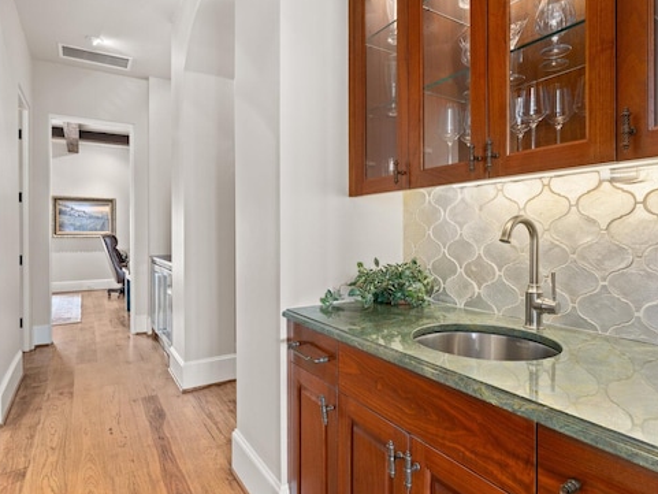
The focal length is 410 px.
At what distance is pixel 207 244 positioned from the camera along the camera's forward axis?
335 cm

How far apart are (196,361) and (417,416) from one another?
8.86ft

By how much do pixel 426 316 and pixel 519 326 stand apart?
0.32m

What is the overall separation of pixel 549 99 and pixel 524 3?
0.30 metres

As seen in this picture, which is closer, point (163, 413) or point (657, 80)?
point (657, 80)

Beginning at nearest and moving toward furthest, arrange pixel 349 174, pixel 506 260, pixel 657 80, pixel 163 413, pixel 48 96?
1. pixel 657 80
2. pixel 506 260
3. pixel 349 174
4. pixel 163 413
5. pixel 48 96

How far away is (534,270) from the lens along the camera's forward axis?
52.1 inches

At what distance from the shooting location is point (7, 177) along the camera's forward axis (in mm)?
3025

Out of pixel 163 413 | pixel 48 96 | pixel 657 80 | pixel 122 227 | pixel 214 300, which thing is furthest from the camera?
pixel 122 227

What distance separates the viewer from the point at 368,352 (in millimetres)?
1206

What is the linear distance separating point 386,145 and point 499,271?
2.15 ft

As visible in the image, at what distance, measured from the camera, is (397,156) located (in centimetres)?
156

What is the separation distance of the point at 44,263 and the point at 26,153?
1269 millimetres

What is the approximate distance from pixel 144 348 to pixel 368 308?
3.62 m

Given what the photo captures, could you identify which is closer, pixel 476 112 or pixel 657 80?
pixel 657 80

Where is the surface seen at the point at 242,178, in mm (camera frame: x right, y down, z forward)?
(-440, -350, 2070)

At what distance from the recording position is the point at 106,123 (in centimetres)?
486

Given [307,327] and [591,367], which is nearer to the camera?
[591,367]

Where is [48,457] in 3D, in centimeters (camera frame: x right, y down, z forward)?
(-158, 118, 230)

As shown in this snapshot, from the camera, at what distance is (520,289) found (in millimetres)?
1486

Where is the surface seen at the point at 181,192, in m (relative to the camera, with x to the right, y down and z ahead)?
(-1.23, -0.46, 3.37)

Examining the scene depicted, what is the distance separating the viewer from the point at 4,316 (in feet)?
9.64

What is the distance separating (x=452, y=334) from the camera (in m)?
1.43
